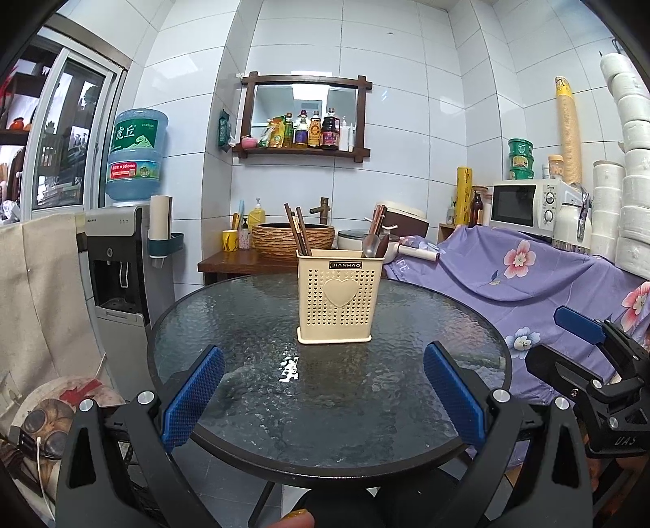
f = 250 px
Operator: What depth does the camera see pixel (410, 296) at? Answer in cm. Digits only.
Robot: 70.0
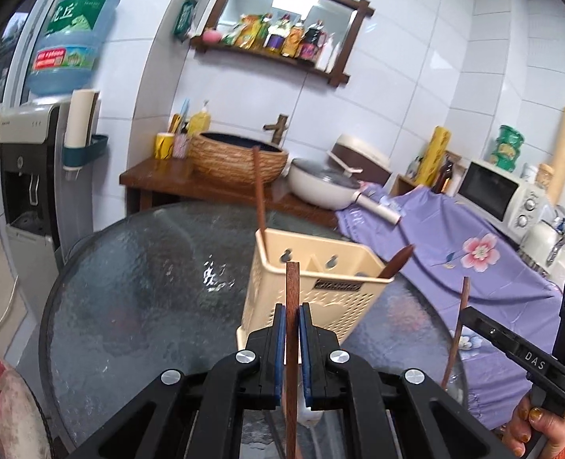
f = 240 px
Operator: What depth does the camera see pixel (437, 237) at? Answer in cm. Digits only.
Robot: 85.1
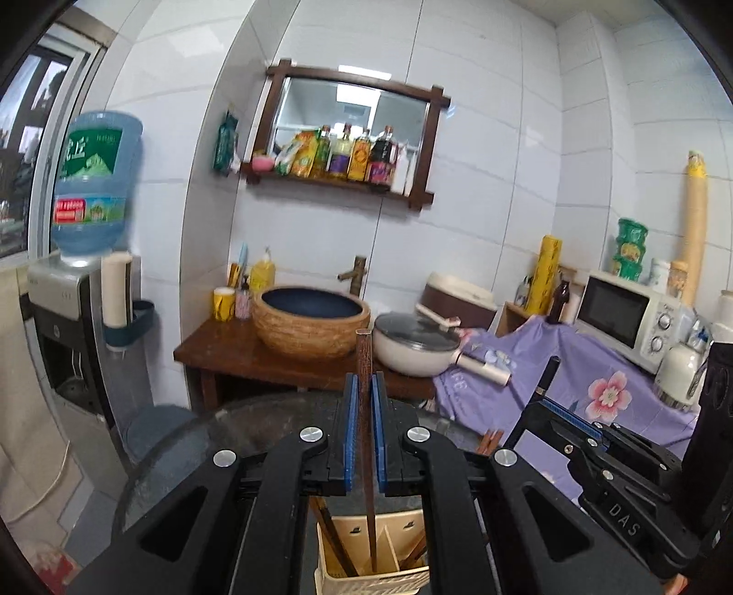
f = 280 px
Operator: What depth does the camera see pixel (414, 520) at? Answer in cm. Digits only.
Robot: 23.5
